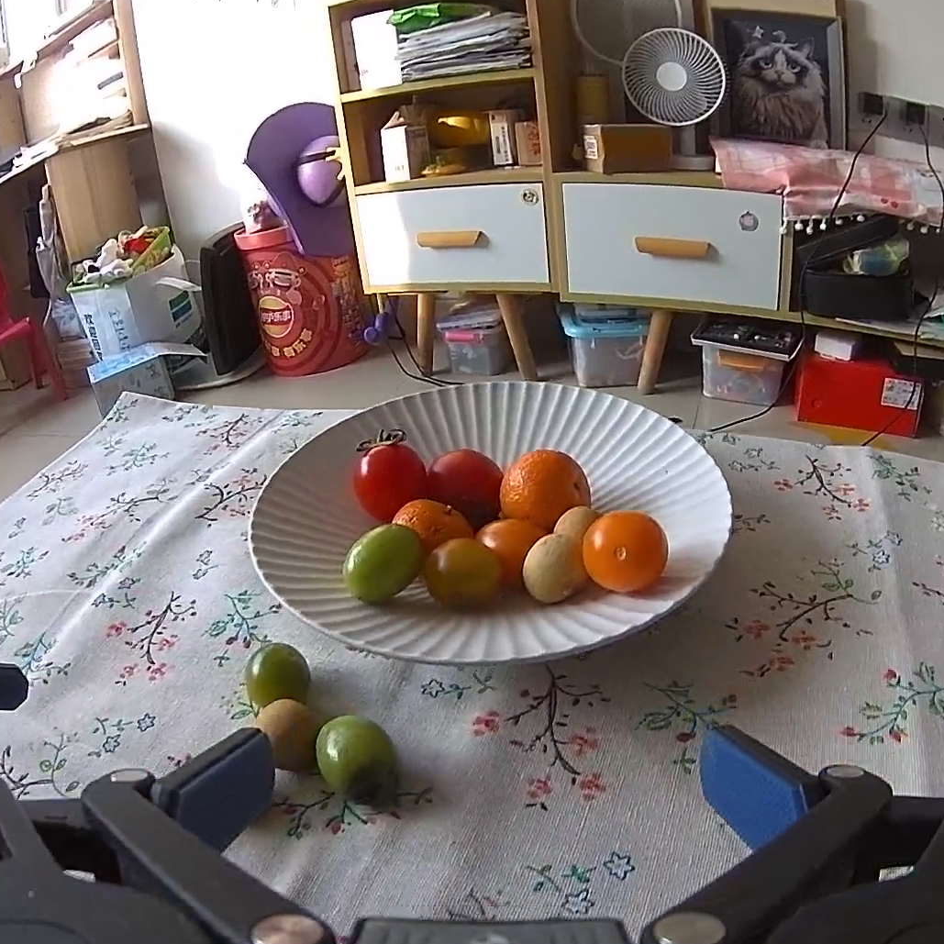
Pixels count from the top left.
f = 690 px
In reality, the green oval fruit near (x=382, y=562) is 1.3 inches wide.
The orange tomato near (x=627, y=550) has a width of 1.2 inches.
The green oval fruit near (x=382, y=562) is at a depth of 10.2 inches.
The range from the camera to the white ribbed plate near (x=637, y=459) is 12.8 inches.
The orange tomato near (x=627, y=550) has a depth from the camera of 9.3 inches.
